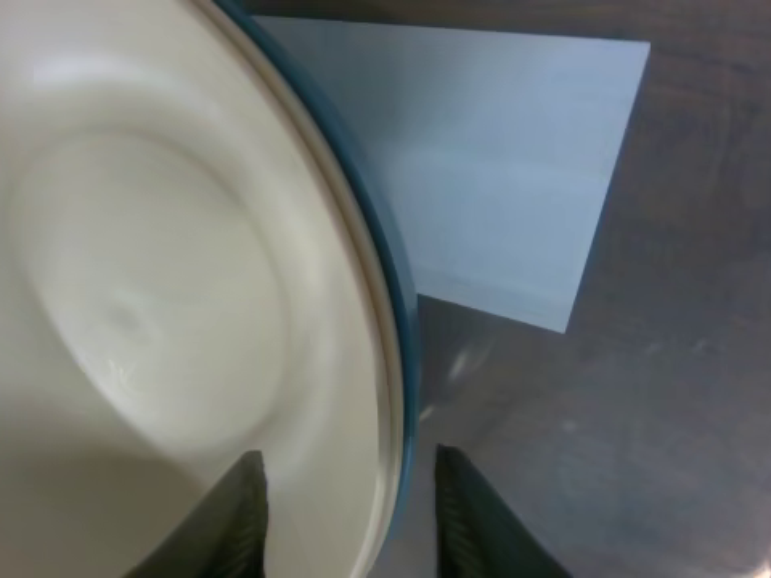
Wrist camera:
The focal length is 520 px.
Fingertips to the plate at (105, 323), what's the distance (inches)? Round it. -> 5
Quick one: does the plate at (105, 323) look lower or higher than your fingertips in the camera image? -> higher
